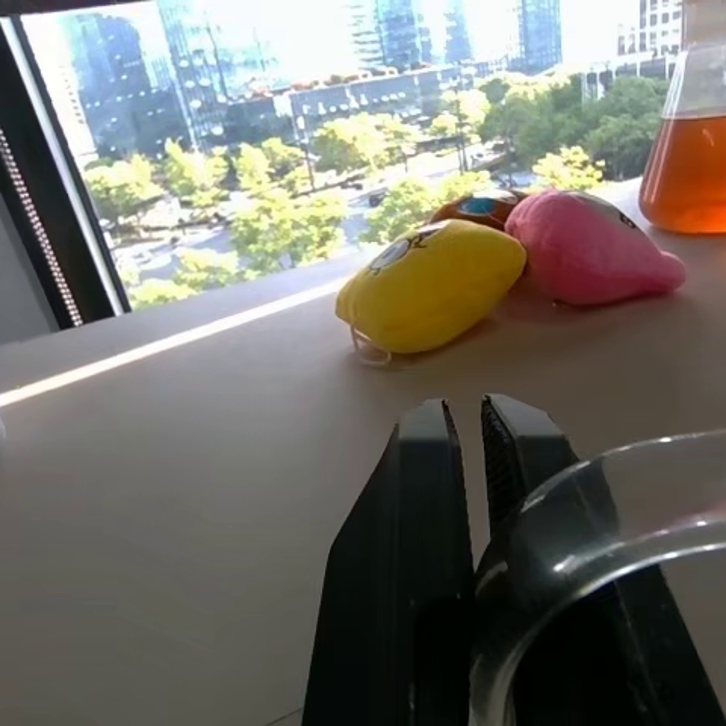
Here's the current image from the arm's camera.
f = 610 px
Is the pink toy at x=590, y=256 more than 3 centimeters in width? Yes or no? Yes.
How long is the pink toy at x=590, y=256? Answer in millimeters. Probably 76 millimeters.
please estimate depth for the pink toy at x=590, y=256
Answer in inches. Approximately 11.7 inches.
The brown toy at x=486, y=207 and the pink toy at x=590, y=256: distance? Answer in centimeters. It's about 8.0 centimeters.
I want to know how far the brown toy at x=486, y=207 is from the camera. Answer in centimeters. The depth is 35.2 centimeters.
